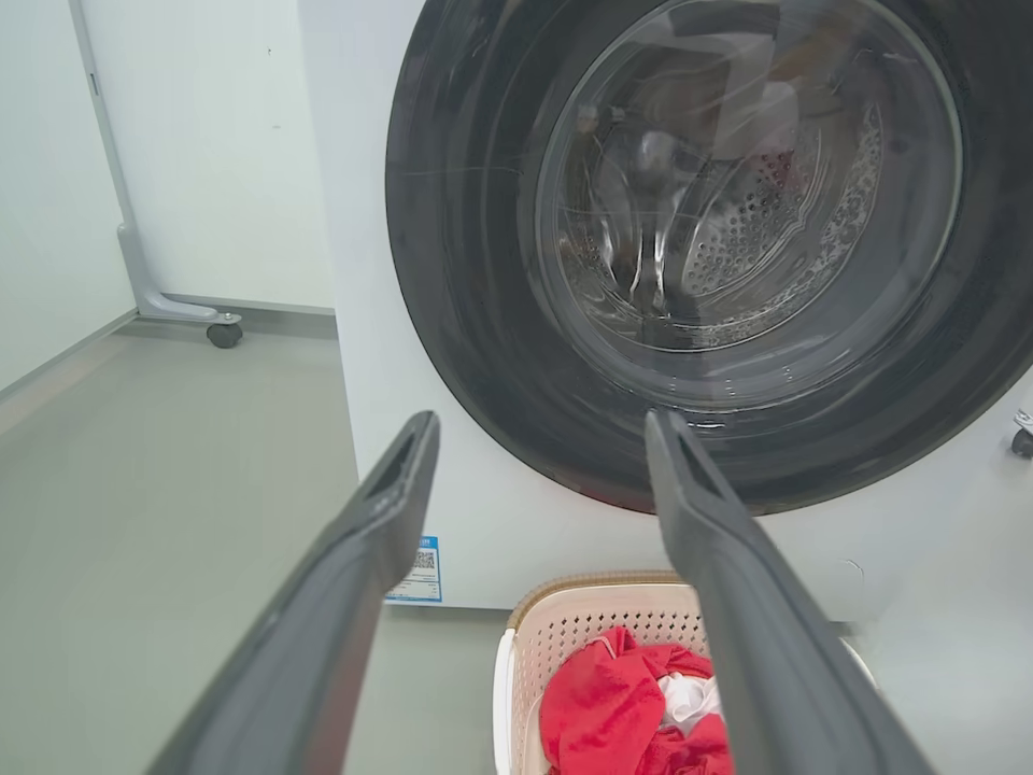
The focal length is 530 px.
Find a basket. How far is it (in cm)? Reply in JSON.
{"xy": [646, 601], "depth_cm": 52.3}
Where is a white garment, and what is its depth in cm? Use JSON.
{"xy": [689, 692], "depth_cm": 49.0}
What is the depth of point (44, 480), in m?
0.757
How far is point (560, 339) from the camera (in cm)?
42.9
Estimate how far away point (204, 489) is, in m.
0.780
